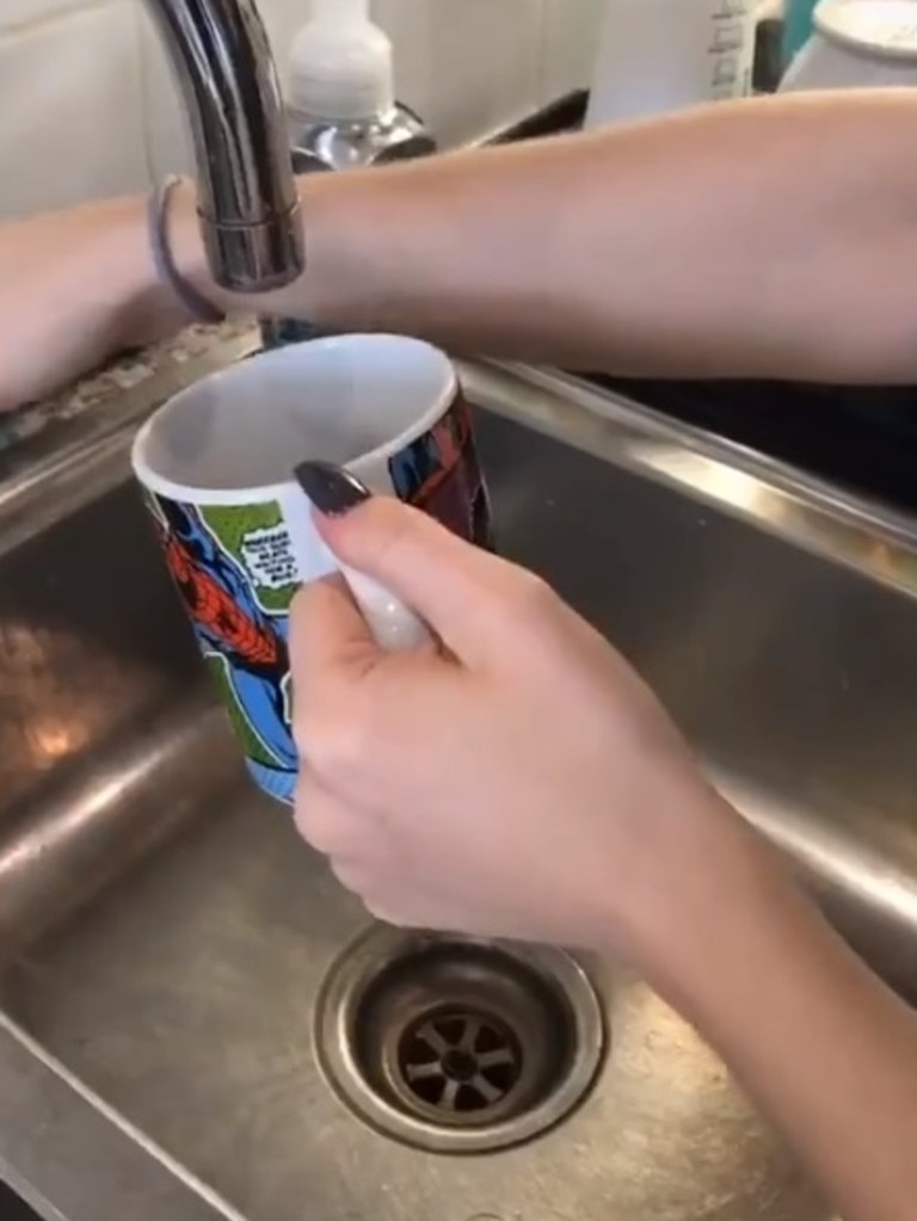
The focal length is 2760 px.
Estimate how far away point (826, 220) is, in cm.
91.1
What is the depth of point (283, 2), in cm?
103.2
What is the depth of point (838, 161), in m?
0.905
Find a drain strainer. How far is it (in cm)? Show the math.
Position in the image: (459, 1038)
Edge pixels: (319, 1023), (599, 1053)
Size in pixels = sqrt((599 - 319)**2 + (1053 - 1023)**2) = 282 px
Actual size ~ 9.5 cm
Depth = focal length * actual size / size in pixels = 2760 * 9.5 / 282 = 93.0 cm
